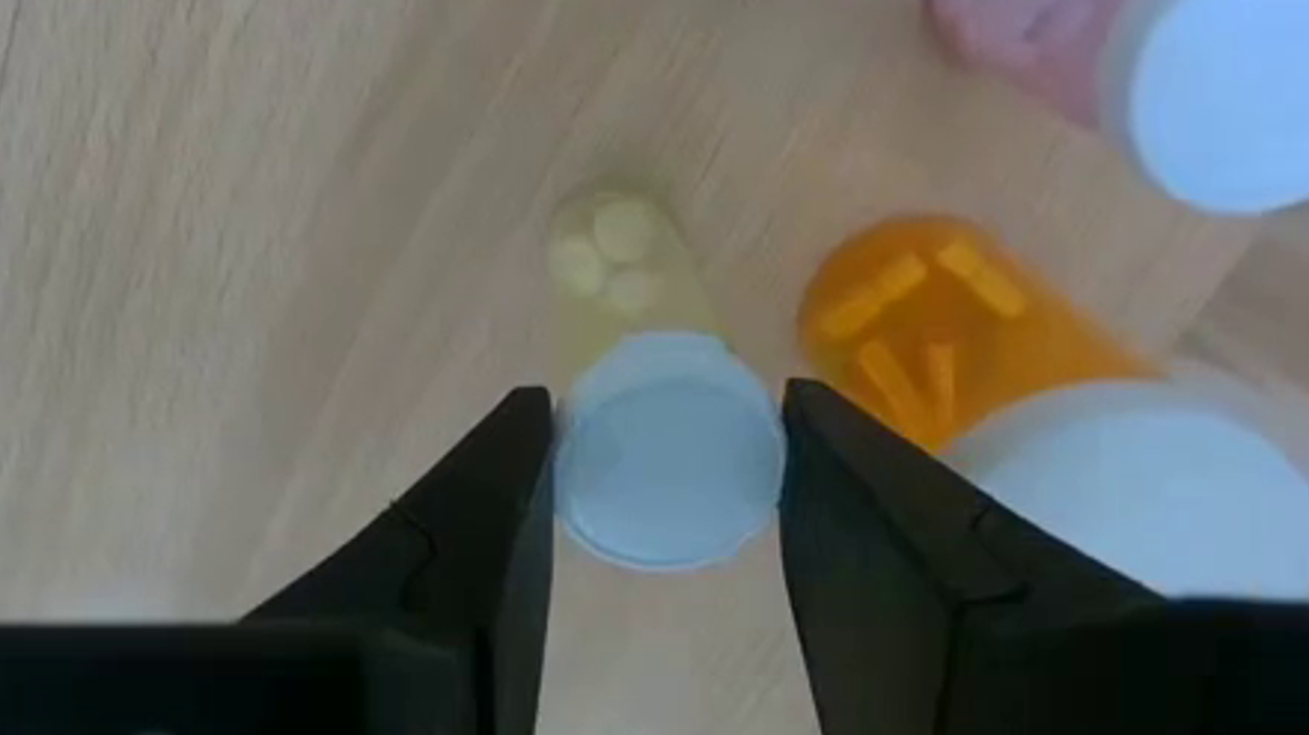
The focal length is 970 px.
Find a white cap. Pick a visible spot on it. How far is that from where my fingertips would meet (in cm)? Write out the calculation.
Where the fingertips would meet: pixel (648, 427), depth ≈ 10.9 cm
White cap: pixel (670, 462), depth ≈ 9.8 cm
Forward = object depth − fingertip depth = 9.8 − 10.9 = -1.1 cm
Right of the fingertips ≈ 0.1 cm
Down from the fingertips ≈ 0.2 cm
Straight-line distance = √(forward² + right² + down²) = √((-1.1)² + 0.1² + 0.2²) = 1.1 cm
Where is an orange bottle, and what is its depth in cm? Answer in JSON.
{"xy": [941, 334], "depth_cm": 14.9}
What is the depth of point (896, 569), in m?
0.070
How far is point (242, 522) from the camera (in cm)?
18.2
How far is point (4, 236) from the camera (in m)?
0.159
